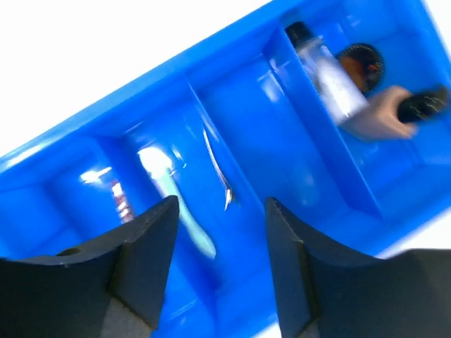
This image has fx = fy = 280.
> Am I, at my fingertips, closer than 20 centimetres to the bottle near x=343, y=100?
Yes.
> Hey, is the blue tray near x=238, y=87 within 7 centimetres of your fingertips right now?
No.
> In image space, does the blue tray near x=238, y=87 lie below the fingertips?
No.
